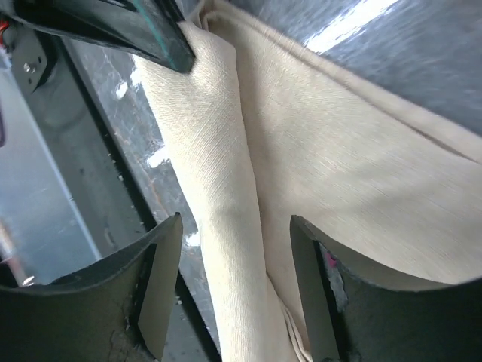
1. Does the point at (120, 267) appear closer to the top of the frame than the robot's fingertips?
no
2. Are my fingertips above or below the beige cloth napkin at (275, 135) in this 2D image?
below
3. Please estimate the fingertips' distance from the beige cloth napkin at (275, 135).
5.8 centimeters
